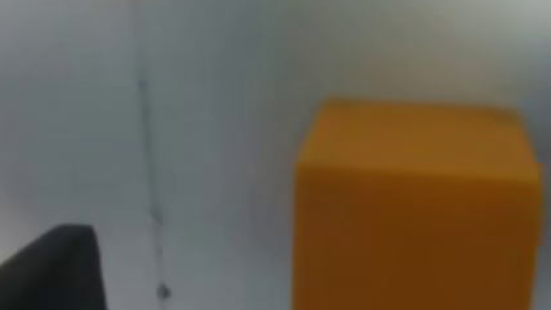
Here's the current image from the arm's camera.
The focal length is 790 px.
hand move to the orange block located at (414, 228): Right: 3mm, then up: 1mm, then forward: 6mm.
